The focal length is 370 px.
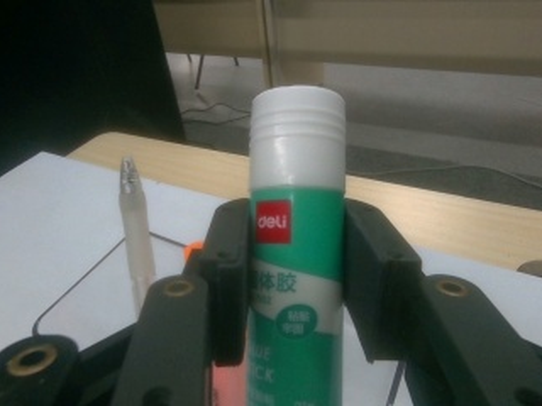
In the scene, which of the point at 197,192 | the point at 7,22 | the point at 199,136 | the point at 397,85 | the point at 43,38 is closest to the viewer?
the point at 197,192

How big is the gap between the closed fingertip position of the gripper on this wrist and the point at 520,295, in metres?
0.211

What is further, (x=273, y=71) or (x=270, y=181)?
(x=273, y=71)

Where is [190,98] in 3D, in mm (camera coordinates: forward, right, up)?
(2129, -469, 606)

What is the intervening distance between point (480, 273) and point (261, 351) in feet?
0.763

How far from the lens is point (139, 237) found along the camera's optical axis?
0.161 meters

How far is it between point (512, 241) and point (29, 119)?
0.951 metres

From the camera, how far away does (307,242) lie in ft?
0.280

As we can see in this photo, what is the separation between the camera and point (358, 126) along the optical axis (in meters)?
1.795

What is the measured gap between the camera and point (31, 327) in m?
0.259

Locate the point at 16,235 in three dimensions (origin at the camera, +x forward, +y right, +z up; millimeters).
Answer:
(338, -240, -31)

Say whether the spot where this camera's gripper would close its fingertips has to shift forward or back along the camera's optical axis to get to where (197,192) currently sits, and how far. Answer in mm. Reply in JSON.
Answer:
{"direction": "forward", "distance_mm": 251}

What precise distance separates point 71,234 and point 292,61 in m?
1.567

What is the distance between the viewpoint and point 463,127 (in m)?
1.704

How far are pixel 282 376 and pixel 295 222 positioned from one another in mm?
33

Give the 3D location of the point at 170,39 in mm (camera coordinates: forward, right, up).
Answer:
(1733, -480, 778)

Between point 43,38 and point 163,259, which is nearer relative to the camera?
point 163,259

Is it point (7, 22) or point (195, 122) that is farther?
point (195, 122)

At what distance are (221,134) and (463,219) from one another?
1579 mm

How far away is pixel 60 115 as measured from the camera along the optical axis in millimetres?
912

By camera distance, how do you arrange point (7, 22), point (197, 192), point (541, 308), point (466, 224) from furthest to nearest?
point (7, 22) > point (197, 192) > point (466, 224) > point (541, 308)

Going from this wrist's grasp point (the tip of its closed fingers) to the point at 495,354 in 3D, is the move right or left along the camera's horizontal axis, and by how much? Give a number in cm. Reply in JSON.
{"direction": "right", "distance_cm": 2.6}

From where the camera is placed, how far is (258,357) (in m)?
0.081

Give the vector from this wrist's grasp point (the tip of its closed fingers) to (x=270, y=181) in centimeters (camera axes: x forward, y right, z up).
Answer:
(-2.6, -0.6, 1.2)

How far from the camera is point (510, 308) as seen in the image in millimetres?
237

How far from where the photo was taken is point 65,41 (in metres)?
0.918
